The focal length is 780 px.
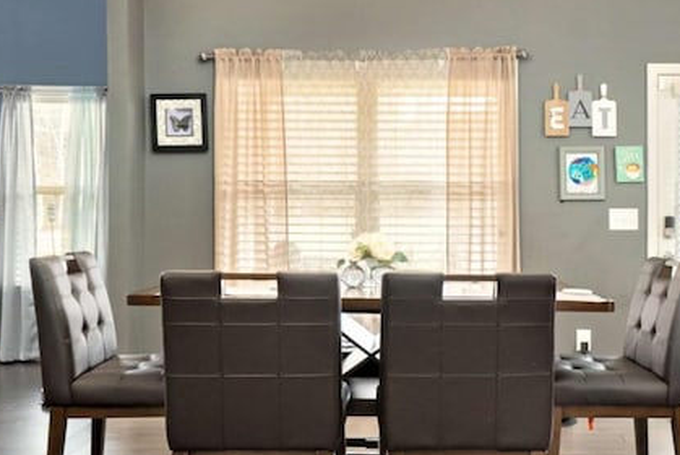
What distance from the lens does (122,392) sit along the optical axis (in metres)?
2.50

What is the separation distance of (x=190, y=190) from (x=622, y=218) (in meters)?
2.60

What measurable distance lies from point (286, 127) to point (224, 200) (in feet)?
1.88

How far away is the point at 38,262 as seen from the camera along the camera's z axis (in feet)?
8.15

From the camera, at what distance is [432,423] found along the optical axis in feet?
7.17

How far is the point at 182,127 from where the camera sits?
4.75m

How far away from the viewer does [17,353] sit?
236 inches

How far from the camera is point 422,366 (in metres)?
2.17

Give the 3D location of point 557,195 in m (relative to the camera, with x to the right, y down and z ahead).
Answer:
(1.31, -0.19, 4.61)

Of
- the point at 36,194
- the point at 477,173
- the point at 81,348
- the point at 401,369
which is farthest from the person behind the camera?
the point at 36,194

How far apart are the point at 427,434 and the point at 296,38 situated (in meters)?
3.11

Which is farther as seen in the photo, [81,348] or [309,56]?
[309,56]

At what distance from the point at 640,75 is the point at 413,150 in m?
1.43

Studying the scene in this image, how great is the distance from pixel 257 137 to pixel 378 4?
1.09 meters

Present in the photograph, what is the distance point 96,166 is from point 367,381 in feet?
12.0

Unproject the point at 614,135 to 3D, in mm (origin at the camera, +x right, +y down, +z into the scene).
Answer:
(1635, -547, 4554)

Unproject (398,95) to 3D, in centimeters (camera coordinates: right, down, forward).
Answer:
(35, -79, 466)

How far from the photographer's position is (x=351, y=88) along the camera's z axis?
4.68m

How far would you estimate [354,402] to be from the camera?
8.66 ft

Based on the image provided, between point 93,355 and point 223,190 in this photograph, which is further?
point 223,190

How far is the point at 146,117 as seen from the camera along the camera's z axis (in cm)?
478

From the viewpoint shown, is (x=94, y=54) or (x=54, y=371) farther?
(x=94, y=54)

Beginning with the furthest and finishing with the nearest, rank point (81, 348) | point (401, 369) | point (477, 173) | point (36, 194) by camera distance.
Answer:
1. point (36, 194)
2. point (477, 173)
3. point (81, 348)
4. point (401, 369)
